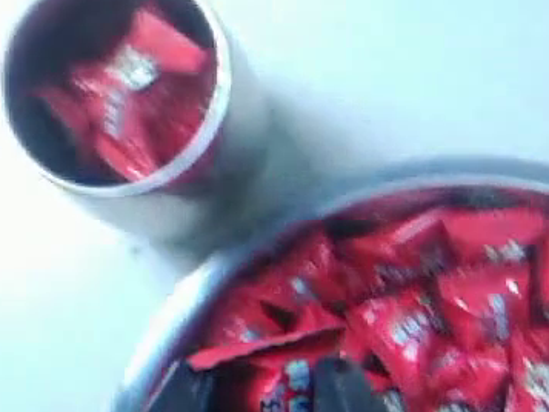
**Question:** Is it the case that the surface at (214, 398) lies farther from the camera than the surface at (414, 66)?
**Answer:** No.

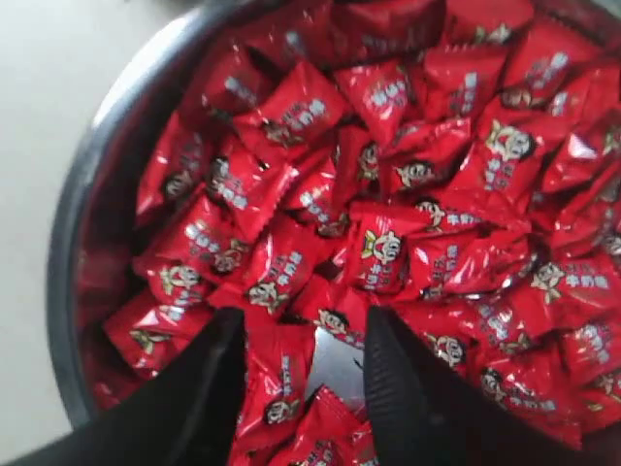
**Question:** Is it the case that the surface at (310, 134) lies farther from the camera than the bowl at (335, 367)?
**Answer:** No.

